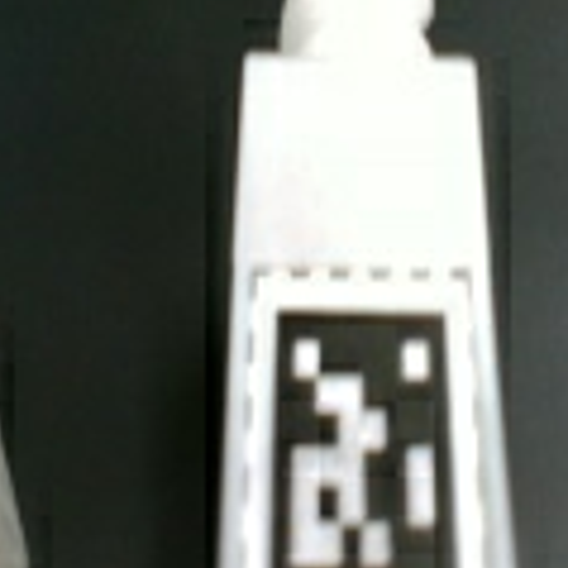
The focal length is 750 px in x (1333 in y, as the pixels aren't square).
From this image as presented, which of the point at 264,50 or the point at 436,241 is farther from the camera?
the point at 264,50

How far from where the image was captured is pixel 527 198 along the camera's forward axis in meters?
0.13

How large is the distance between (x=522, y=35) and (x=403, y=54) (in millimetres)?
46

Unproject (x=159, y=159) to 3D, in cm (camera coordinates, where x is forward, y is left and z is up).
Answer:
(13.3, 2.1, 1.2)

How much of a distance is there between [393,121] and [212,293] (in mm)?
40

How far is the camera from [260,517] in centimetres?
8.0

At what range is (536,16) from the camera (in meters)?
0.14

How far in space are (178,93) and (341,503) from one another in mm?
71

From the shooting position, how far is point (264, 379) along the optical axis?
8.5 cm

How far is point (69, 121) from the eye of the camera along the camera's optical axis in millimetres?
137

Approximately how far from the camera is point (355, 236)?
0.09m

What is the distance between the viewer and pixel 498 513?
0.08m

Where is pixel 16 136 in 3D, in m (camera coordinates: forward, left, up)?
(0.136, 0.046, 0.014)

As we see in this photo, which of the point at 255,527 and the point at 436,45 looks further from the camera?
the point at 436,45

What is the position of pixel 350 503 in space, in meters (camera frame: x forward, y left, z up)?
(0.080, -0.007, -0.013)

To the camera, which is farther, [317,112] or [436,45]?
[436,45]

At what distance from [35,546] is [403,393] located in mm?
58

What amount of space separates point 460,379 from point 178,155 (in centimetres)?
6.5

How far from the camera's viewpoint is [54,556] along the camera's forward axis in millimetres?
112

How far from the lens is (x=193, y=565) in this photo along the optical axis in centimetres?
11.0

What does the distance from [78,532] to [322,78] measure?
5.1 centimetres
